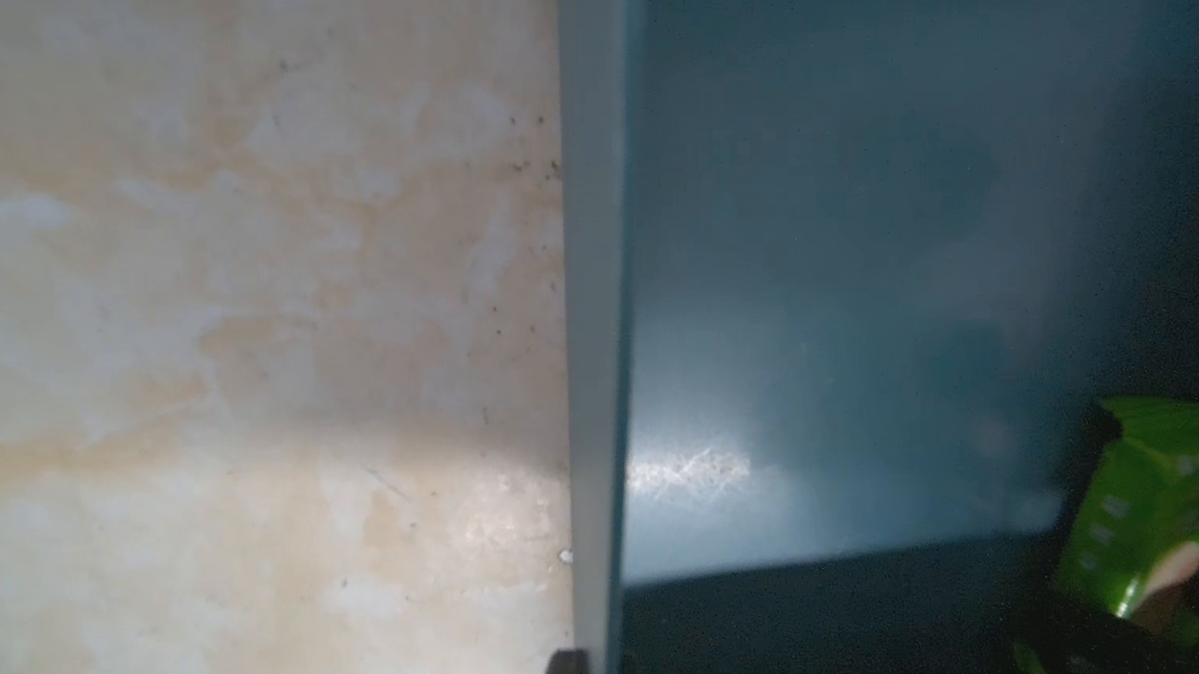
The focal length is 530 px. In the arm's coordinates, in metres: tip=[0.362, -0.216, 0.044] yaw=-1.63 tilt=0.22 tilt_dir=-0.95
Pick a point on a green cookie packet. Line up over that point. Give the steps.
Green cookie packet: at (1189, 473)
Spot straight below the gripper: (545, 535)
Error right in the picture: about 0.137 m
Error up in the picture: about 0.016 m
Picture right, in the arm's axes = (cos(yaw), sin(yaw)) = (cos(-1.63), sin(-1.63)) = (-0.059, -0.998)
Picture up, in the arm's axes = (-sin(yaw), cos(yaw)) = (0.998, -0.059)
Move = error right * picture right + error up * picture up = 0.137 * (-0.059, -0.998) + 0.016 * (0.998, -0.059) = (0.008, -0.138) m
New position = tip + move = (0.362, -0.216) + (0.008, -0.138) = (0.370, -0.354) m
Length of the move = sqrt(0.008^2 + (-0.138)^2) = 0.138 m
Lined up to begin with (within 0.02 m)? 0.138 >= 0.02, so no
